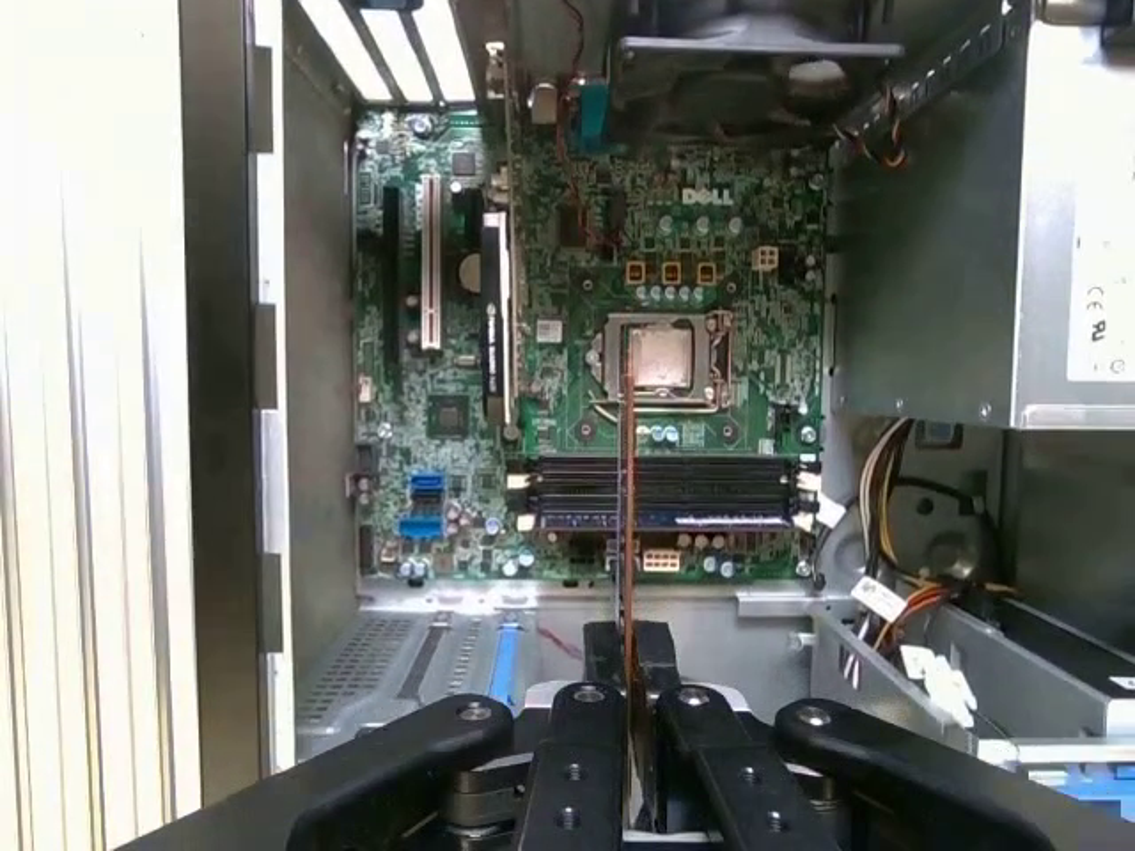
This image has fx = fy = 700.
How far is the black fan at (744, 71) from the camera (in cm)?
23.5
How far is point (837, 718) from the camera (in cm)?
10.9
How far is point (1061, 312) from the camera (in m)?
0.23
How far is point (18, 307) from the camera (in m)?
0.37
